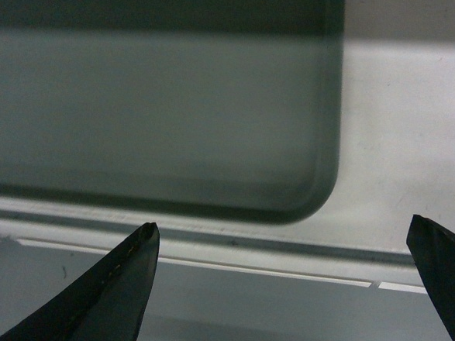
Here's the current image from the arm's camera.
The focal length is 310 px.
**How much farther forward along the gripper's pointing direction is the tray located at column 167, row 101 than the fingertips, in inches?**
About 4.6 in

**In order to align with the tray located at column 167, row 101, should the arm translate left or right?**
Left

